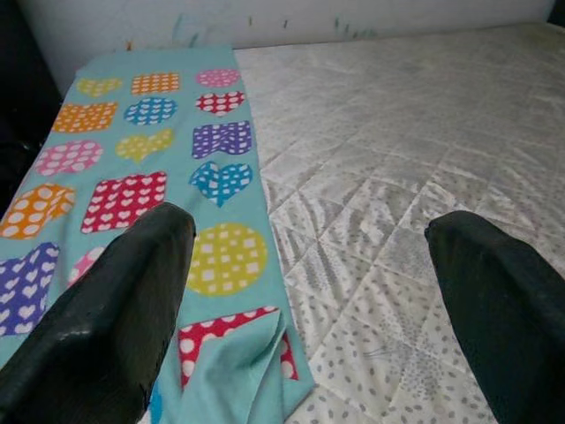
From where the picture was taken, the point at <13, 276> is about 50.5 cm away.
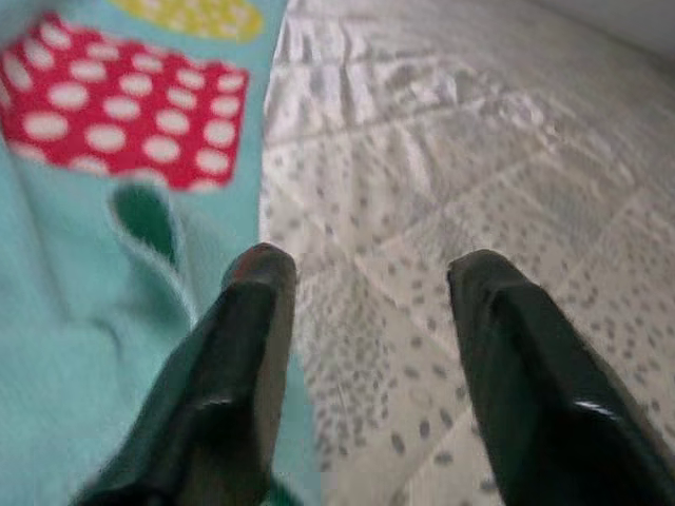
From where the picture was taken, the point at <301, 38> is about 43.7 cm away.
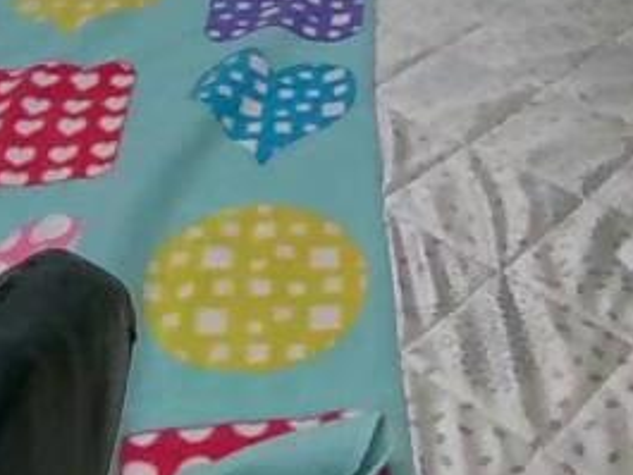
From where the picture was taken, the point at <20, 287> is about 8.7 cm away.
